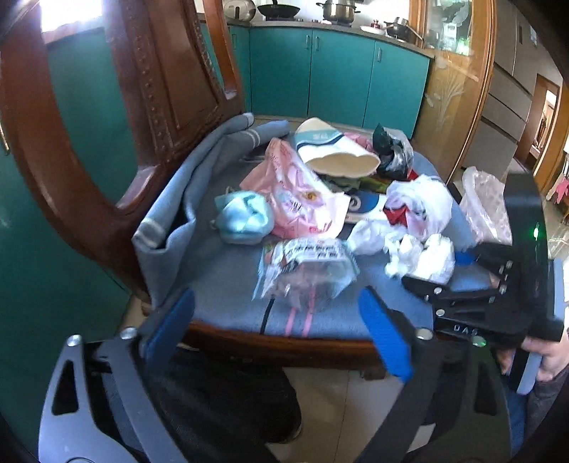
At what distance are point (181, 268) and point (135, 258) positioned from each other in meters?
0.060

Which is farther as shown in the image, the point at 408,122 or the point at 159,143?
the point at 408,122

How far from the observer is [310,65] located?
3.766 ft

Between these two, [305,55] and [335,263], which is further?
[305,55]

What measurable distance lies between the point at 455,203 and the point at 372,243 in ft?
0.707

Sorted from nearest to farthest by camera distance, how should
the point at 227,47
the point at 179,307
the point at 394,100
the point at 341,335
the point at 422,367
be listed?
the point at 422,367, the point at 179,307, the point at 341,335, the point at 227,47, the point at 394,100

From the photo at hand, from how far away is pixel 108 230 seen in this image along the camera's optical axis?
0.121 metres

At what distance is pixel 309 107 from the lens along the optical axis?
1396 millimetres

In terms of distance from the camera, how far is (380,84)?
3.723ft

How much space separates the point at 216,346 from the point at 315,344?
0.311 feet

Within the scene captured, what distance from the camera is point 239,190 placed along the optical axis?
0.293m

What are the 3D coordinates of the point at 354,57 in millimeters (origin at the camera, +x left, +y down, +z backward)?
(-523, -1133, -1036)

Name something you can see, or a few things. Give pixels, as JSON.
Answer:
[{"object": "clear printed wrapper", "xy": [306, 271]}]

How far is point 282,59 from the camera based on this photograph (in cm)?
114.4

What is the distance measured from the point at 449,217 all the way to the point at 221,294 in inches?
9.31

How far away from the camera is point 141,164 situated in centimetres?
17.4

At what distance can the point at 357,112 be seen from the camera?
134.6cm

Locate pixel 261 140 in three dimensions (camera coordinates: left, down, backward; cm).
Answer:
(2.2, -14.2, -33.1)
